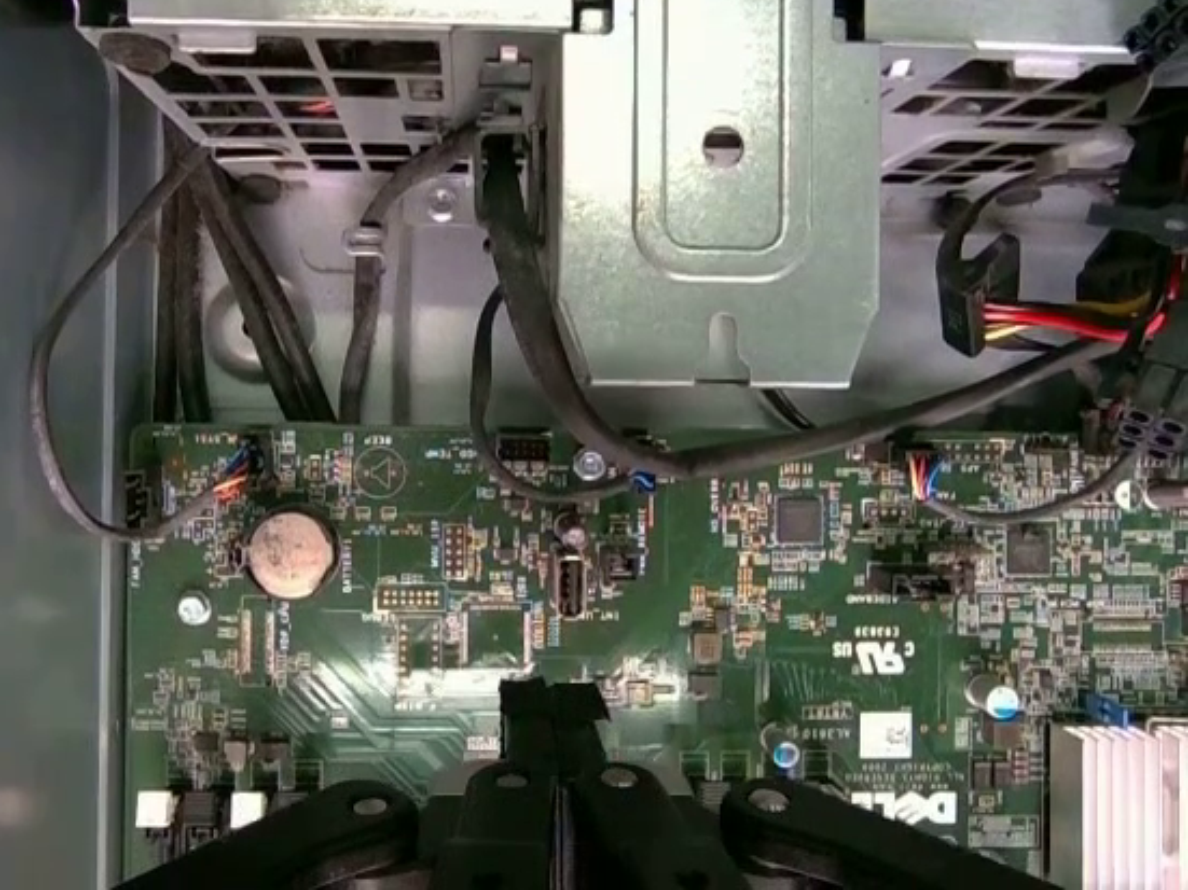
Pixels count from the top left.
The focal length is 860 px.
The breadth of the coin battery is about 22mm.
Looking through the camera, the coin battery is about 198mm away.
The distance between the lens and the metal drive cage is 126mm.
